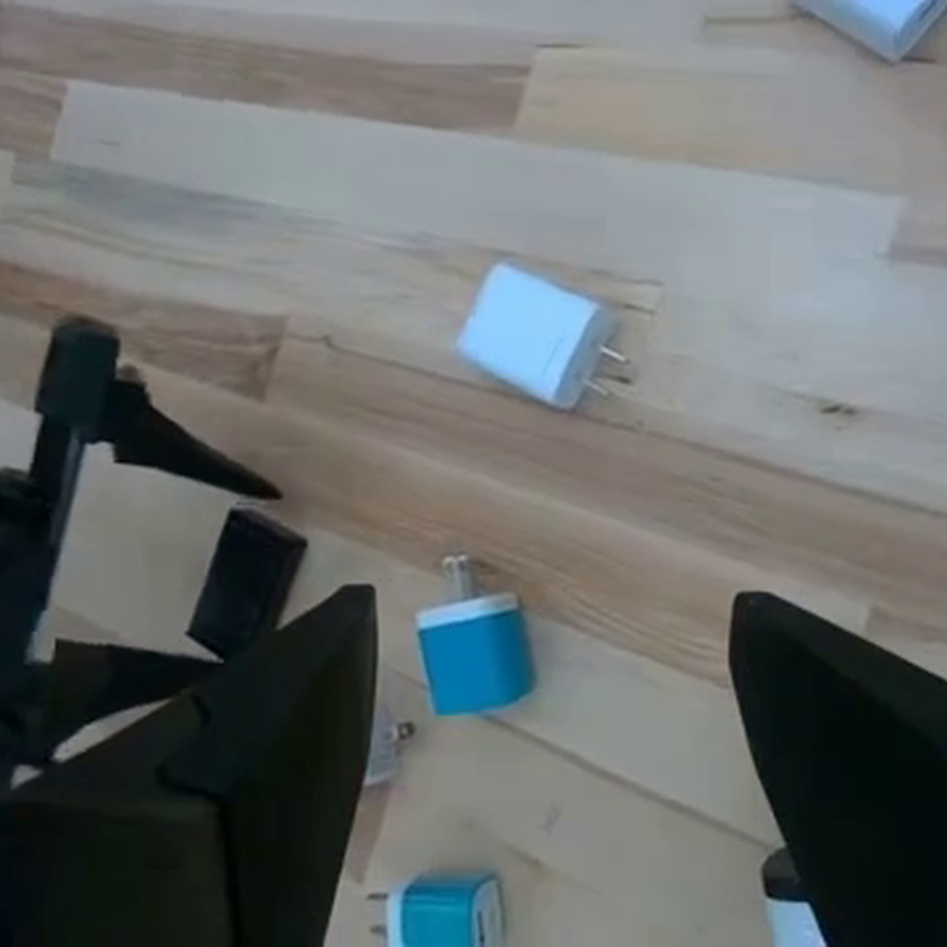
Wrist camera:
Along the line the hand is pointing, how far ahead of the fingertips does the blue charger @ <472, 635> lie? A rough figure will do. 7 in in the pointing direction.
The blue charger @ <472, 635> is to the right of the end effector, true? no
